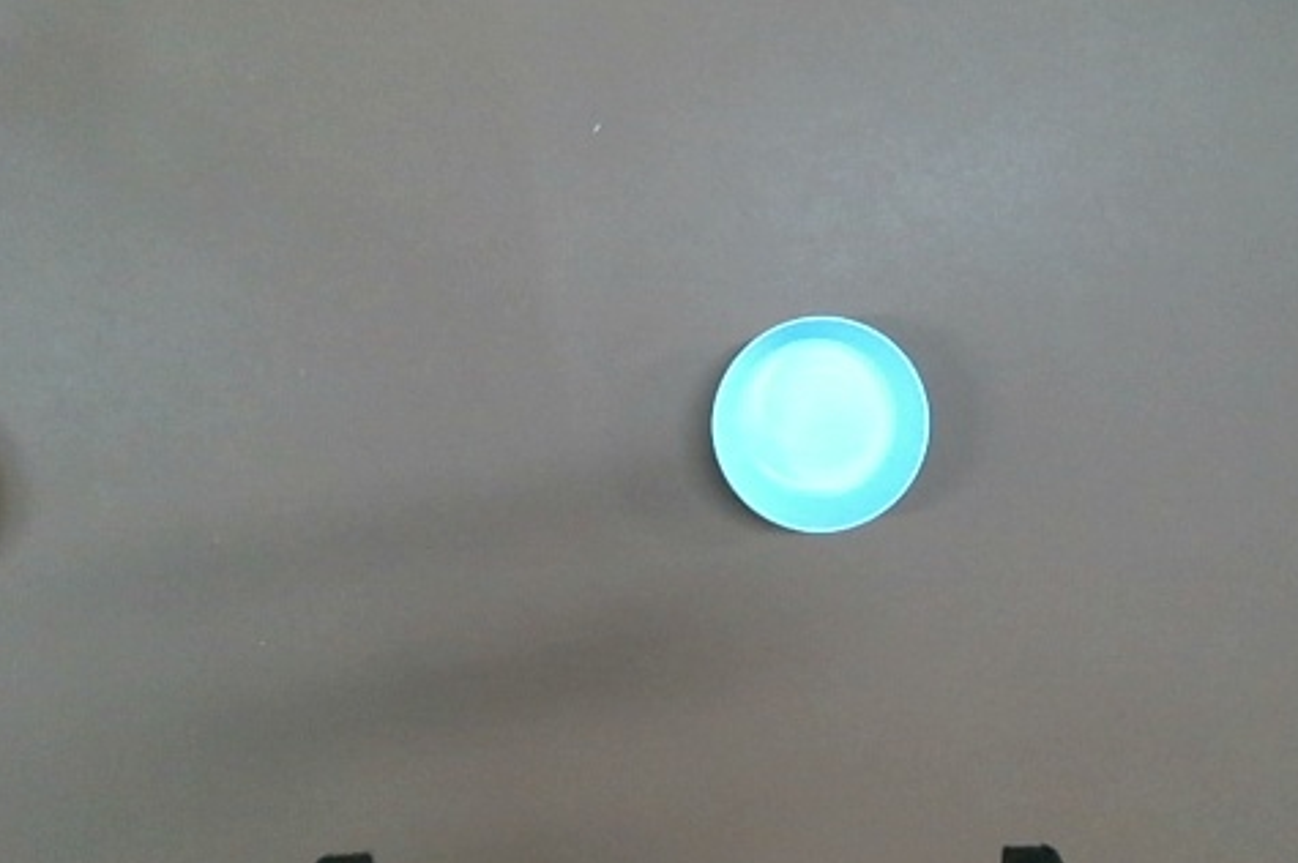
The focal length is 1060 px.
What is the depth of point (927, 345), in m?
0.62
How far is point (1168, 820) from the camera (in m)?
0.67
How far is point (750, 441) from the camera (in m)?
0.63
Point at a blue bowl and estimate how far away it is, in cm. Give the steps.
Location: (818, 427)
Edge pixels: (711, 426), (930, 426)
Span in the image = 930 - 711 = 219 px
Actual span ≈ 12.5 cm
Depth = focal length × actual span / span in the image = 1060 × 12.5 / 219 = 60.5 cm
